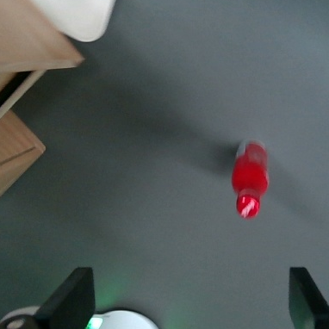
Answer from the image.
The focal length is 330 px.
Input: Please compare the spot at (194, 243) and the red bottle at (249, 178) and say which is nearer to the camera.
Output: the red bottle at (249, 178)
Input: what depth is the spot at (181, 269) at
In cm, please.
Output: roughly 68.6 centimetres
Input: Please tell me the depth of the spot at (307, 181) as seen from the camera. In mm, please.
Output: roughly 551 millimetres
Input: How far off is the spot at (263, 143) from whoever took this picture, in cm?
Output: roughly 54.6 centimetres
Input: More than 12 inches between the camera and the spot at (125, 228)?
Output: yes
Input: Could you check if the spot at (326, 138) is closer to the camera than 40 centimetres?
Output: no
